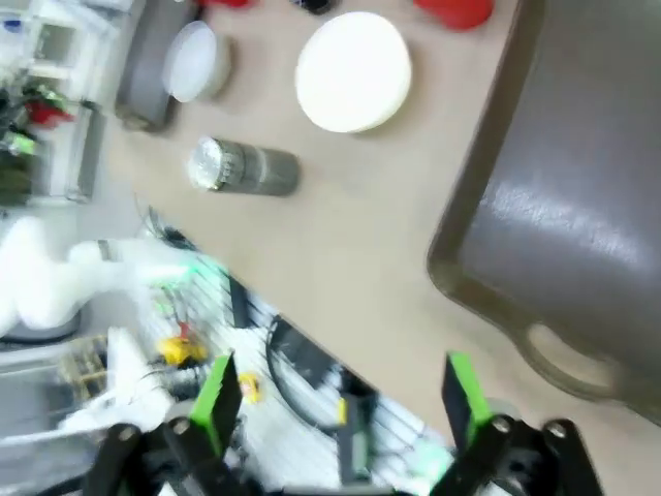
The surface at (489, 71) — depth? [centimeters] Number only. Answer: 27.7
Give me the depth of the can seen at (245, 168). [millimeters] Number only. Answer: 343
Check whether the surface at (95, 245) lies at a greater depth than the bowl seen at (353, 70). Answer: yes
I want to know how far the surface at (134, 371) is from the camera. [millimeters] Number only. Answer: 960
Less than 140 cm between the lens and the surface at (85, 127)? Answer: no
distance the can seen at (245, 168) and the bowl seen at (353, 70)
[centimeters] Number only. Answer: 13.8
